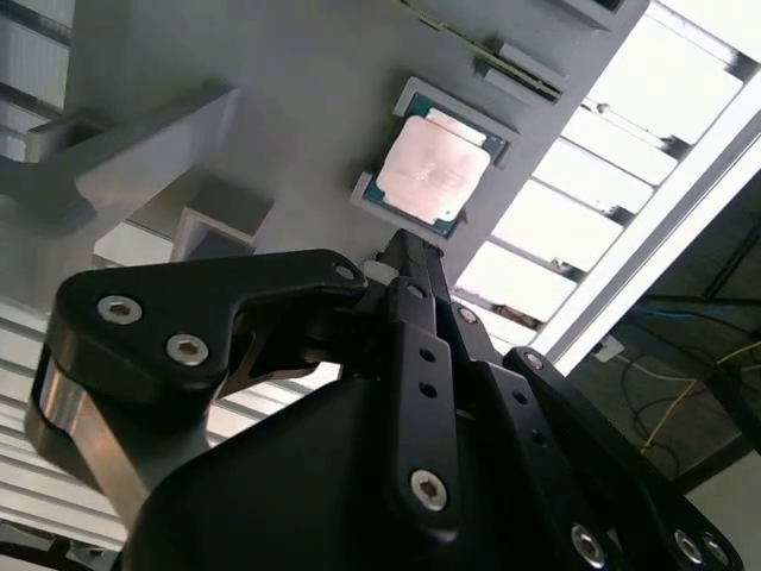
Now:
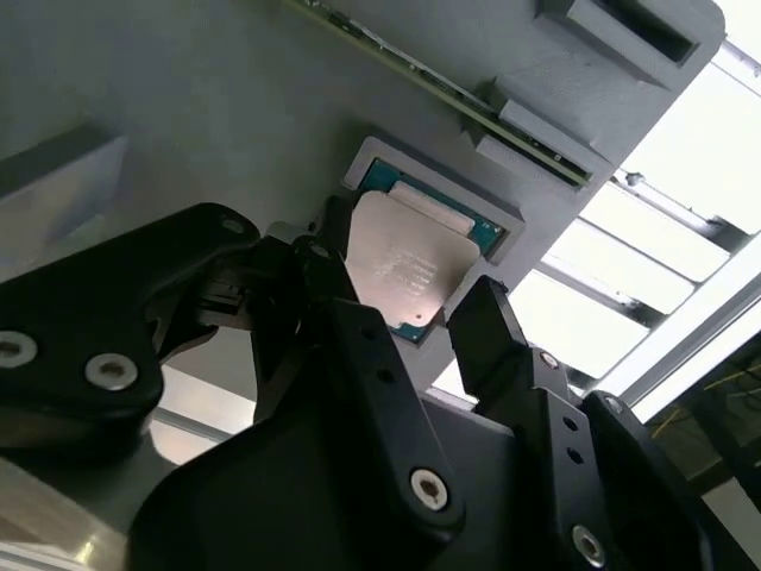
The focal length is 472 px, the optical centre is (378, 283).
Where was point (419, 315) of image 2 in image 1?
[448, 211]
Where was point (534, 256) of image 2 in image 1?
[530, 166]
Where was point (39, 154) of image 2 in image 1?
[194, 94]
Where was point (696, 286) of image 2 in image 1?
[654, 188]
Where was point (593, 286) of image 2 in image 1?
[577, 192]
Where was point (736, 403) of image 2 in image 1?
[751, 376]
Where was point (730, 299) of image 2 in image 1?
[682, 198]
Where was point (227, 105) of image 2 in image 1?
[311, 61]
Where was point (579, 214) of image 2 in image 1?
[561, 133]
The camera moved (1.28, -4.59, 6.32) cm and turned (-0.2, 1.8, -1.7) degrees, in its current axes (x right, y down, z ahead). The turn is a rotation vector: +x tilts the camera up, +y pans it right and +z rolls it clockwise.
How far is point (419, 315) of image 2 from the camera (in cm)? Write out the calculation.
Same point in image 1: (448, 211)
Lens distortion: small
Corrected for the turn = (448, 211) rotated by (0.2, -1.8, 1.7) degrees = (435, 212)
Shift in y = 212 - 315 = -103 px
Pixels from centre = 212 - 283 = -71 px
Depth = (focal length · move down - pixels from centre · move ahead) / shift = (472 · (-4.59) - (-71) · 6.32) / (-103) = (-2166.48 - (-448.72)) / (-103) = -1717.76 / (-103) = 16.7 cm
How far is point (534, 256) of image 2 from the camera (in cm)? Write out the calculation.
Same point in image 1: (530, 166)
Lens distortion: small
Corrected for the turn = (530, 166) rotated by (0.2, -1.8, 1.7) degrees = (517, 170)
Shift in y = 170 - 256 = -86 px
Pixels from centre = 170 - 283 = -113 px
Depth = (focal length · move down - pixels from centre · move ahead) / shift = (472 · (-4.59) - (-113) · 6.32) / (-86) = (-2166.48 - (-714.16)) / (-86) = -1452.32 / (-86) = 16.9 cm
